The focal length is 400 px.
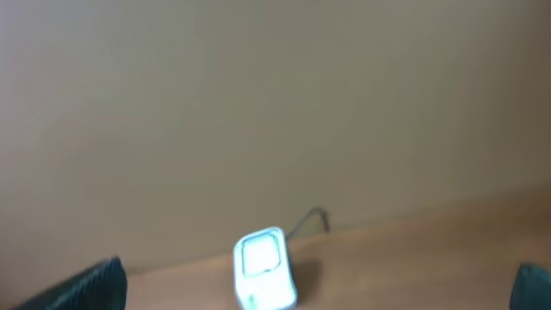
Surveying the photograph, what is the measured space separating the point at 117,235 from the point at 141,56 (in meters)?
0.41

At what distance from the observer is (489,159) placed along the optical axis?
2.336 feet

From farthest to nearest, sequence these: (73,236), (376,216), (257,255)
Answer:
1. (73,236)
2. (376,216)
3. (257,255)

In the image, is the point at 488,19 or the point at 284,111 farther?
the point at 284,111

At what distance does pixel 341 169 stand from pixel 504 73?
13.24 inches

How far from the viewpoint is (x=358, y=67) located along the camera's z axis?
0.67m

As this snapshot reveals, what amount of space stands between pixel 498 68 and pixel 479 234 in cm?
28.4

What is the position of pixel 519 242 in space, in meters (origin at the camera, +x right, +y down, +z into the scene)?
(0.391, 0.141, 0.608)

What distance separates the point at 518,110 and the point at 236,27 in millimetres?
512

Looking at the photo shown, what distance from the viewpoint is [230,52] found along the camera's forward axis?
695mm

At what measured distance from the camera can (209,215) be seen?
0.86 meters

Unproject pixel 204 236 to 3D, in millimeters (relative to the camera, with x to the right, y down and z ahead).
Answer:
(-148, 173, 888)

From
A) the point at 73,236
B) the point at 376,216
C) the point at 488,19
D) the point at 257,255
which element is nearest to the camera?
the point at 488,19

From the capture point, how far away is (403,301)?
59.4cm

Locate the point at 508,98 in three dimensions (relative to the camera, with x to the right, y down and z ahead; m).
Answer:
(0.407, -0.099, 0.655)

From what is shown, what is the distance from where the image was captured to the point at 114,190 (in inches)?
34.12

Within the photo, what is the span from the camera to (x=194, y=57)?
708 mm

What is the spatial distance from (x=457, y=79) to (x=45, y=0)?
71.5 cm

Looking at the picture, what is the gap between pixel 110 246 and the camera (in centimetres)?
93.9

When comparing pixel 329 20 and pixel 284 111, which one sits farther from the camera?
pixel 284 111

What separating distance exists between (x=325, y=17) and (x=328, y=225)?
415 mm

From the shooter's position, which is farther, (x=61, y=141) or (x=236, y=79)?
(x=61, y=141)

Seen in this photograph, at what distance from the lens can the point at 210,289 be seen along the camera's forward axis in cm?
79.7
